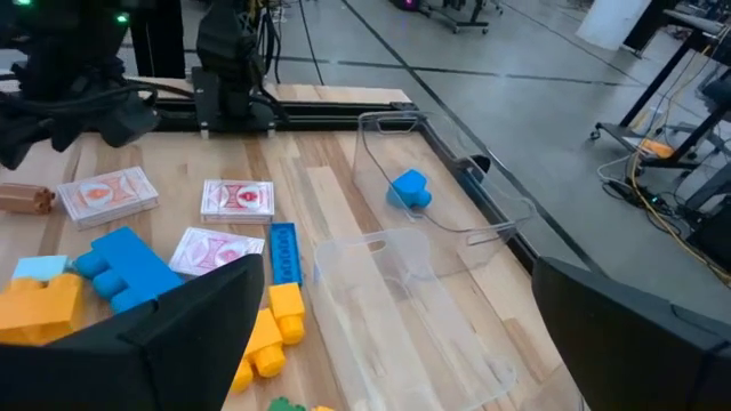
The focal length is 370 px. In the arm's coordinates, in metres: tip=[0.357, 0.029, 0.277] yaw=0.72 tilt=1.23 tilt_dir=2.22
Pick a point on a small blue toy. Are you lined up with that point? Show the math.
Small blue toy: at (130, 275)
Where the gripper would land if lowered vertically: below the picture
Offset right in the picture ≈ -0.195 m
Offset up in the picture ≈ 0.163 m
Picture right, in the arm's axes = (cos(yaw), sin(yaw)) = (cos(0.72), sin(0.72)) = (0.752, 0.659)
Picture up, in the arm's axes = (-sin(yaw), cos(yaw)) = (-0.659, 0.752)
Move = offset right · picture right + offset up · picture up = -0.195 · (0.752, 0.659) + 0.163 · (-0.659, 0.752) = (-0.254, -0.006) m
Target = tip + move = (0.357, 0.029) + (-0.254, -0.006) = (0.103, 0.023) m
Length of the move = √((-0.254)² + (-0.006)²) = 0.254 m
Lined up (within 0.02 m)? 0.254 ≥ 0.02, so no
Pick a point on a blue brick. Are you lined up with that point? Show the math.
Blue brick: at (282, 232)
Where the gripper would land if lowered vertically: below the picture
Offset right in the picture ≈ -0.062 m
Offset up in the picture ≈ 0.275 m
Picture right, in the arm's axes = (cos(yaw), sin(yaw)) = (cos(0.72), sin(0.72)) = (0.752, 0.659)
Picture up, in the arm's axes = (-sin(yaw), cos(yaw)) = (-0.659, 0.752)
Move = offset right · picture right + offset up · picture up = -0.062 · (0.752, 0.659) + 0.275 · (-0.659, 0.752) = (-0.228, 0.166) m
Target = tip + move = (0.357, 0.029) + (-0.228, 0.166) = (0.129, 0.195) m
Length of the move = √((-0.228)² + 0.166²) = 0.282 m
Lined up (within 0.02 m)? 0.282 ≥ 0.02, so no
